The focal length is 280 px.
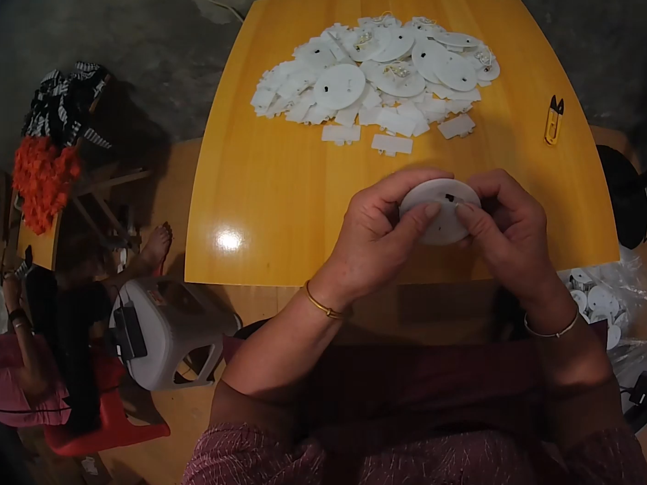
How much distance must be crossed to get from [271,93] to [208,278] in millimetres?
267

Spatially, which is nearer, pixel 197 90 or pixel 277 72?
pixel 277 72

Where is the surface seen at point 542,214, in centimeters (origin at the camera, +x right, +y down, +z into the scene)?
(16.3, -1.9, 16.5)

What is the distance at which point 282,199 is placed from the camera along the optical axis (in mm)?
337

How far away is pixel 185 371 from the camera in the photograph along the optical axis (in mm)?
891

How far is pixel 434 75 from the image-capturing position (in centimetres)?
29.8

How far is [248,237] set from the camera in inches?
13.40

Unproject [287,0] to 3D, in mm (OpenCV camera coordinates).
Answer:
(-103, -495, 428)

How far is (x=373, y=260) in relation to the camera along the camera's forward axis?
0.648 feet

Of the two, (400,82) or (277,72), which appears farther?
(277,72)

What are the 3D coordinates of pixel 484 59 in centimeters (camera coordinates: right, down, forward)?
(21.5, -25.6, 28.5)

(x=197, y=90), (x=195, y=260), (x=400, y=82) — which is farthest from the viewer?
(x=197, y=90)

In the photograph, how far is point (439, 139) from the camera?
305 millimetres

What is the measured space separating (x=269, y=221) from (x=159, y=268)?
860 mm

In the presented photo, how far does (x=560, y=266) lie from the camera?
249mm

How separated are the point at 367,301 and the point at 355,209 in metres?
0.61

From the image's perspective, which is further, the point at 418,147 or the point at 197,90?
the point at 197,90

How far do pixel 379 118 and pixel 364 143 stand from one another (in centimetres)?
3.9

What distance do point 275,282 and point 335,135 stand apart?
19.2cm

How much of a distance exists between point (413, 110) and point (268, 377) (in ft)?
1.14

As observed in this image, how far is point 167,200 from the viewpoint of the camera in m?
1.08

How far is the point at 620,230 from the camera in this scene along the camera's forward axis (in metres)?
0.89

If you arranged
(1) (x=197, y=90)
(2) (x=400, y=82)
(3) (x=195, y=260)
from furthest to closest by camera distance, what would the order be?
(1) (x=197, y=90)
(3) (x=195, y=260)
(2) (x=400, y=82)
